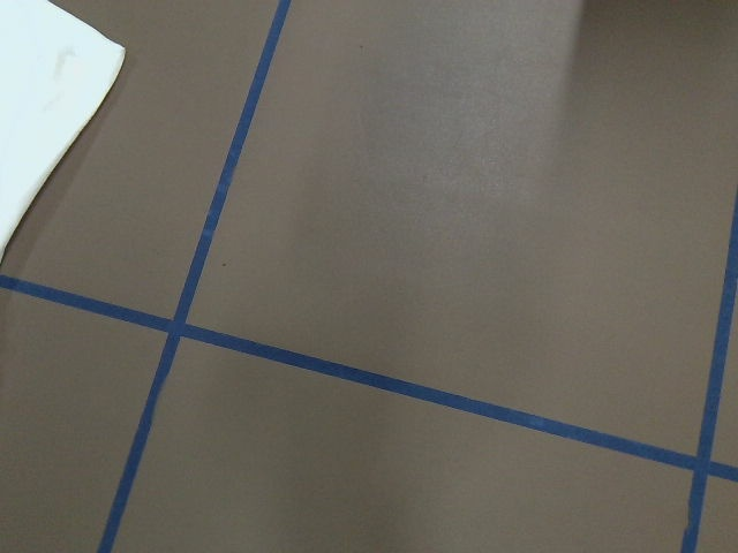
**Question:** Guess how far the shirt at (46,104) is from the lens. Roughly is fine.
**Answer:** 45 centimetres.

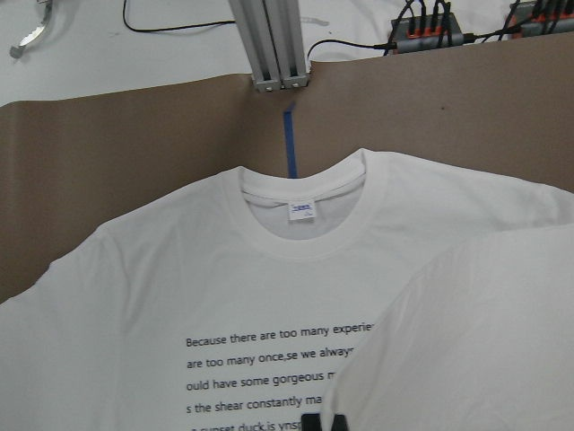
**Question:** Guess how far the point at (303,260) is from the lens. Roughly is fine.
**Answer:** 47 centimetres.

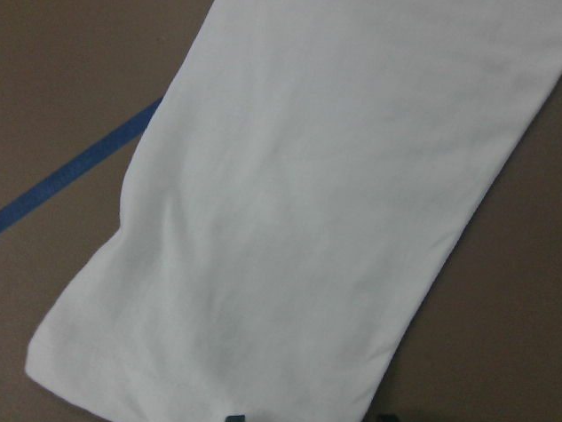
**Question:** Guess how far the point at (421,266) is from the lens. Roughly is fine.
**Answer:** 16 centimetres.

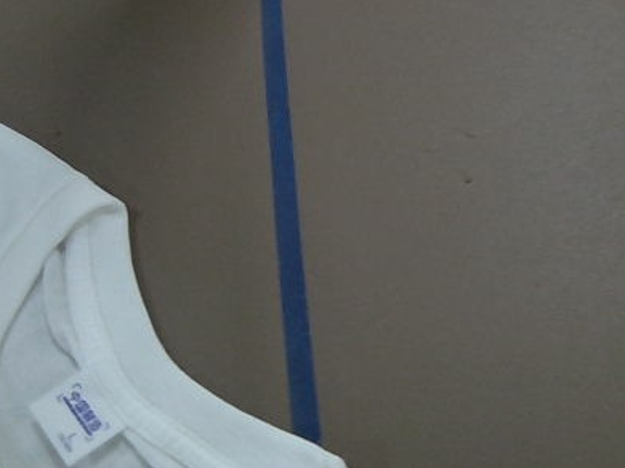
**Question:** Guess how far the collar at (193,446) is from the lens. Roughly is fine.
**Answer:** 26 centimetres.

